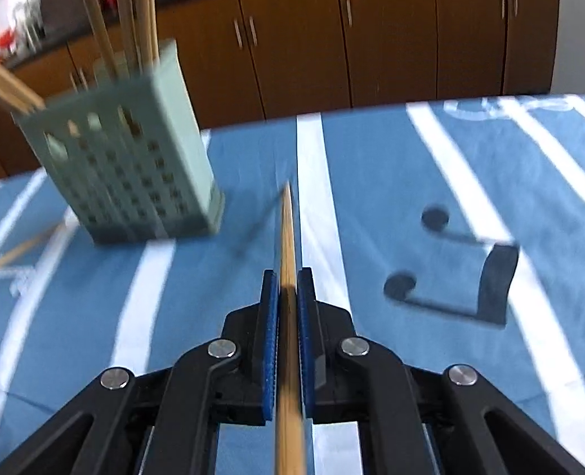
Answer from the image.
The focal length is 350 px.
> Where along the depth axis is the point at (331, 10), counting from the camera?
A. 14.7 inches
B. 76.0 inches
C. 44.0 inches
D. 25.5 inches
C.
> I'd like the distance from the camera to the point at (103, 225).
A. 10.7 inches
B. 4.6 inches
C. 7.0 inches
A.
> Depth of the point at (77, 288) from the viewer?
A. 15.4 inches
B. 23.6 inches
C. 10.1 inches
C.
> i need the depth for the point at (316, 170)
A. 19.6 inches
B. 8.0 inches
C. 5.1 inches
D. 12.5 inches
D.
